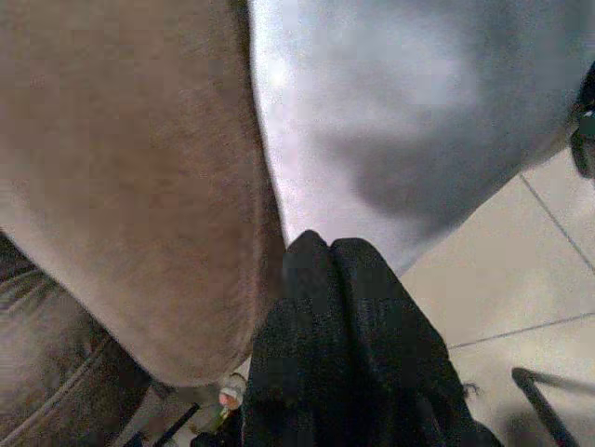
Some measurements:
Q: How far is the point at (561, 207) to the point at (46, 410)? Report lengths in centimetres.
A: The vector from the point at (561, 207) to the point at (46, 410) has a length of 60.2 cm.
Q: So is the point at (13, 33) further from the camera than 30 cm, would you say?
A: No.
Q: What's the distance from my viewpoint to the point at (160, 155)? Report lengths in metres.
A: The z-distance from the camera to the point at (160, 155) is 0.192 m.
